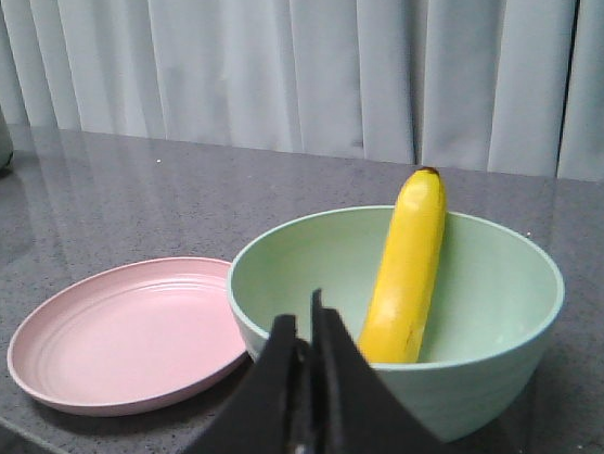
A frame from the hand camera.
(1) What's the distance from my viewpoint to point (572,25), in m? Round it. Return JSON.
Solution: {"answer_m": 0.66}
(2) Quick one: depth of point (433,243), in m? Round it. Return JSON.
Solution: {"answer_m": 0.38}
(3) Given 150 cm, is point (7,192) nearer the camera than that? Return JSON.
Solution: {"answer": true}
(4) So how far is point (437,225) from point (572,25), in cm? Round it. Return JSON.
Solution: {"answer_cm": 45}
